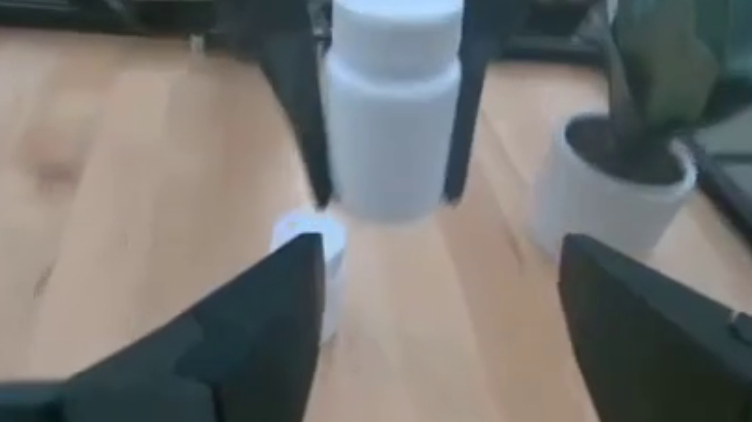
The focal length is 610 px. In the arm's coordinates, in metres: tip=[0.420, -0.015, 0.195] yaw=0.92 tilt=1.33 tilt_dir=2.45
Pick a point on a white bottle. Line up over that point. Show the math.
White bottle: pixel (394, 70)
Spot straight below the gripper: below the image
Error right in the image ≈ -0.011 m
Error up in the image ≈ 0.064 m
Image right, in the arm's axes = (cos(yaw), sin(yaw)) = (cos(0.92), sin(0.92)) = (0.606, 0.796)
Image up, in the arm's axes = (-sin(yaw), cos(yaw)) = (-0.796, 0.606)
Move = error right * image right + error up * image up = -0.011 * (0.606, 0.796) + 0.064 * (-0.796, 0.606) = (-0.058, 0.030) m
Goal = tip + move = (0.420, -0.015) + (-0.058, 0.030) = (0.362, 0.015) m
Distance to move = sqrt((-0.058)^2 + 0.030^2) = 0.065 m
Lined up already (within 0.02 m)? 0.065 >= 0.02, so no
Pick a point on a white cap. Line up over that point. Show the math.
White cap: pixel (398, 2)
Spot straight below the gripper: below the image
Error right in the image ≈ -0.013 m
Error up in the image ≈ 0.075 m
Image right, in the arm's axes = (cos(yaw), sin(yaw)) = (cos(0.92), sin(0.92)) = (0.606, 0.796)
Image up, in the arm's axes = (-sin(yaw), cos(yaw)) = (-0.796, 0.606)
Move = error right * image right + error up * image up = -0.013 * (0.606, 0.796) + 0.075 * (-0.796, 0.606) = (-0.068, 0.035) m
Goal = tip + move = (0.420, -0.015) + (-0.068, 0.035) = (0.352, 0.020) m
Distance to move = sqrt((-0.068)^2 + 0.035^2) = 0.076 m
Lined up already (within 0.02 m)? 0.076 >= 0.02, so no
